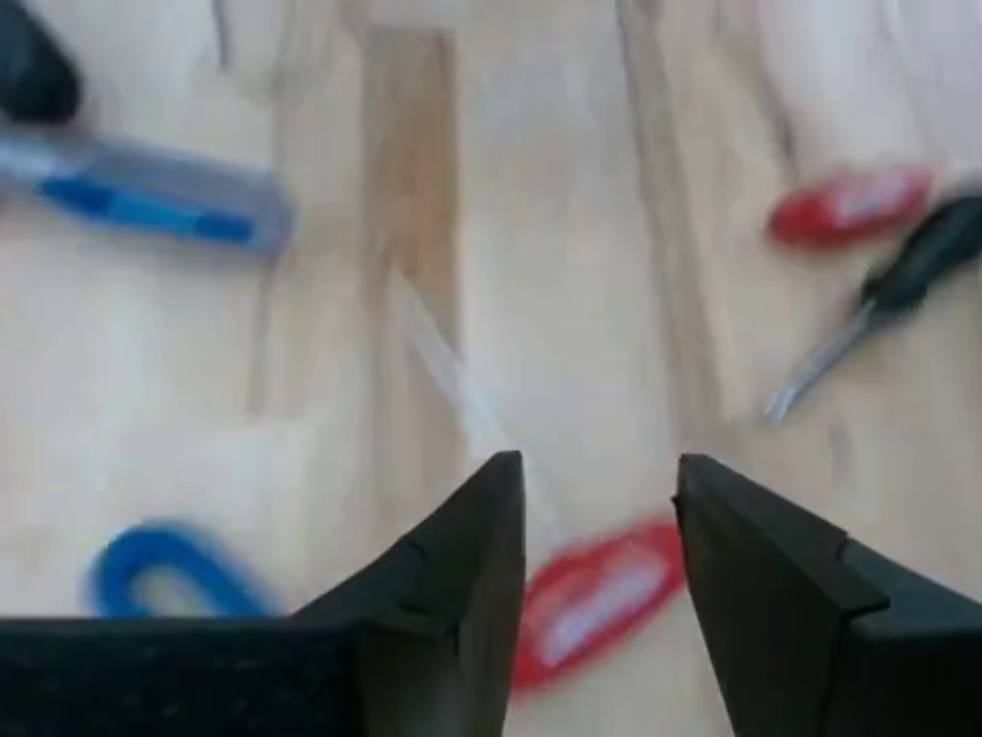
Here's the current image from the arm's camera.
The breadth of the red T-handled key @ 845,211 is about 2.6 cm.
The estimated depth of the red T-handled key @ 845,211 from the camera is 25.0 cm.
